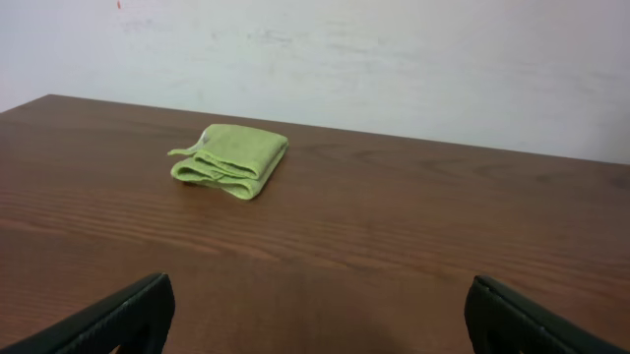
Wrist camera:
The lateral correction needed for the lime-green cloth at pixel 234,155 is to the left.
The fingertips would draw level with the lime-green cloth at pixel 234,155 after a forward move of 12.4 inches.
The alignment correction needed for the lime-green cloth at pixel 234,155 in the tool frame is 4.3 inches to the left and 3.3 inches down.
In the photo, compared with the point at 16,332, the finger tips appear higher.
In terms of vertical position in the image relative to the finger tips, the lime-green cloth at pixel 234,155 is further up.
